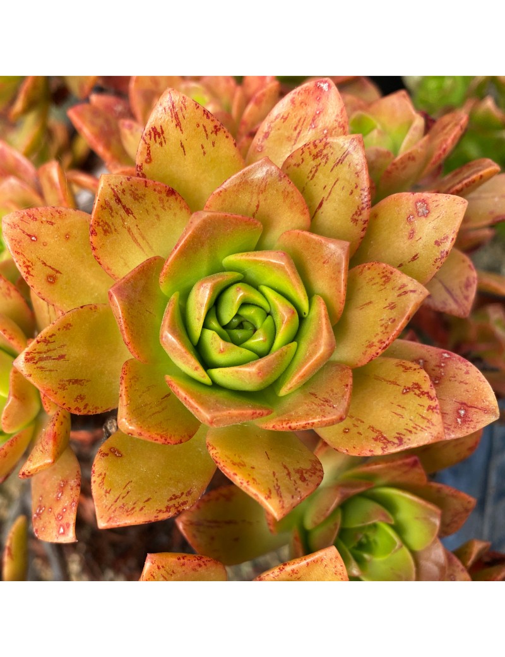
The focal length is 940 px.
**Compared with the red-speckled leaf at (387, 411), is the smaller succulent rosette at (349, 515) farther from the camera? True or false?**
True

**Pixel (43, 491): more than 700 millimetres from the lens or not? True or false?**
False

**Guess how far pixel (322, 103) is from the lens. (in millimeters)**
285 millimetres

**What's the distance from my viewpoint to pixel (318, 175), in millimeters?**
279 millimetres

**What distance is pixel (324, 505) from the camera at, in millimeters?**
312 millimetres

